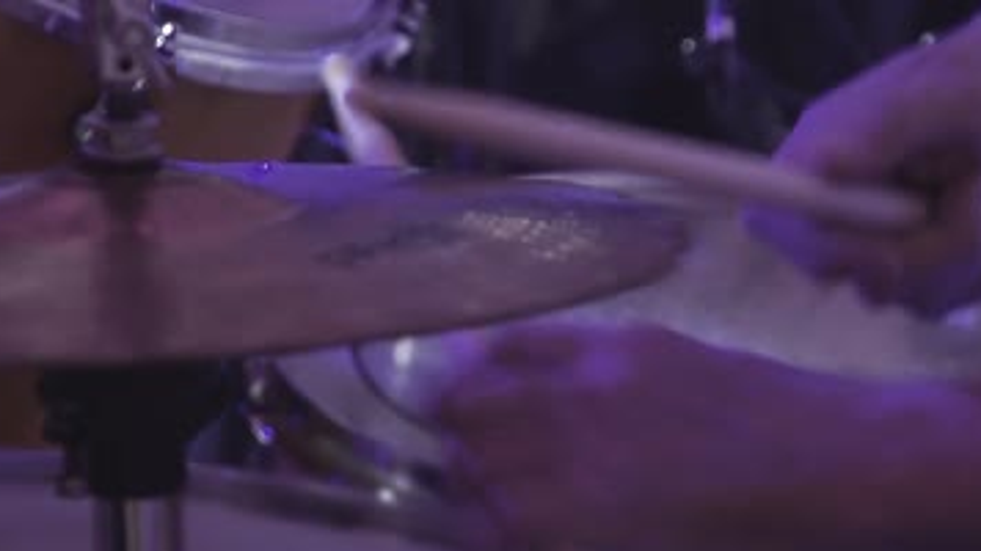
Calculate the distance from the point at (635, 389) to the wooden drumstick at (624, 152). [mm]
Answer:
I'd say 96 mm.
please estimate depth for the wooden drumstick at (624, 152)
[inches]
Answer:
Depth: 43.6 in.
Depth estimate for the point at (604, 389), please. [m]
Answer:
Maybe 1.088 m.
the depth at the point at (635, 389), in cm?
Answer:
I'd say 109.6 cm.
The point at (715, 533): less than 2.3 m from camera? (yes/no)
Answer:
Yes
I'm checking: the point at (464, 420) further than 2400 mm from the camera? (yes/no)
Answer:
No
